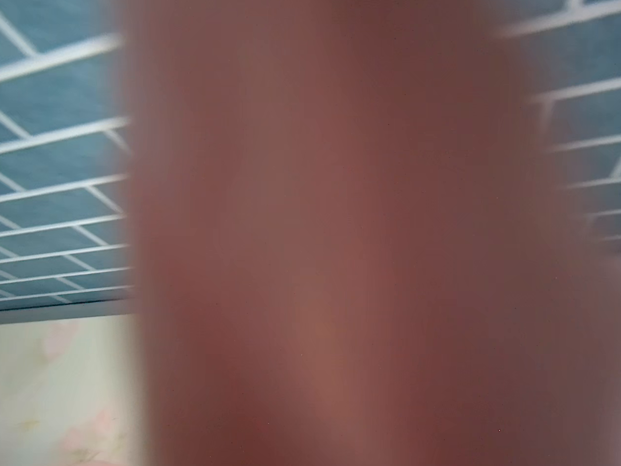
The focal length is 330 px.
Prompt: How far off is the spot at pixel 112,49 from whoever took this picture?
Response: 0.213 m

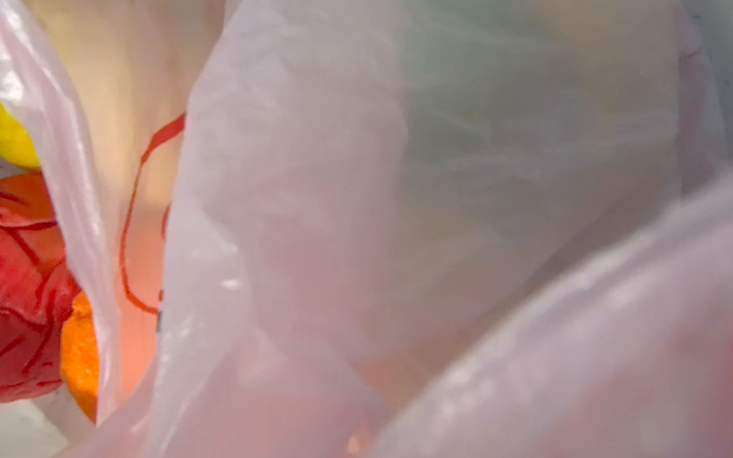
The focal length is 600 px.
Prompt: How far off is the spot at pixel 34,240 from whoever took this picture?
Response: 0.203 m

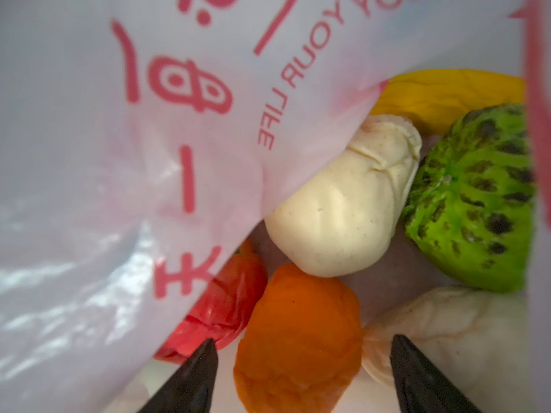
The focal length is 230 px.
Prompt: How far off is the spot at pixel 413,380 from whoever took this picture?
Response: 0.067 m

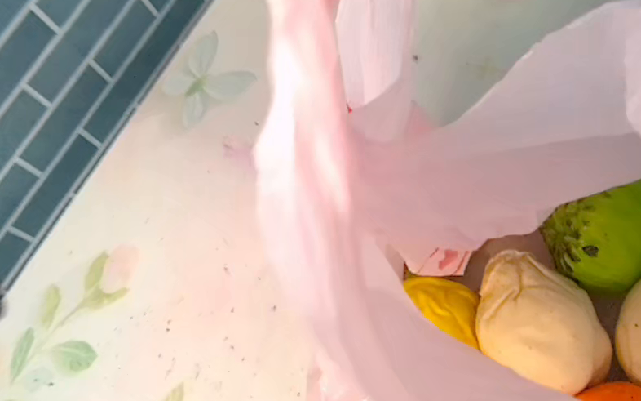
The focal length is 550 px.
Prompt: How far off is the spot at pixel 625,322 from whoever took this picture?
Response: 0.307 m

